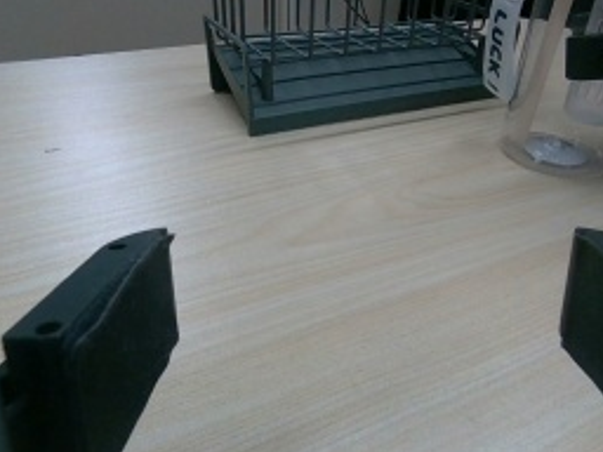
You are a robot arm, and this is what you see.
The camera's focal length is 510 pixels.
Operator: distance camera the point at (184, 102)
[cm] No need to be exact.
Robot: 40
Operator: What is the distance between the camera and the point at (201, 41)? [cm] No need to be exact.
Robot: 174
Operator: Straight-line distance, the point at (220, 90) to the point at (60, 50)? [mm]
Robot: 1406
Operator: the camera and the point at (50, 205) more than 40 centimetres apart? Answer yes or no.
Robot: No
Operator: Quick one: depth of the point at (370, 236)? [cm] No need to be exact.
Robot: 26
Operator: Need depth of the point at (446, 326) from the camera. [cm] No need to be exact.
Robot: 21
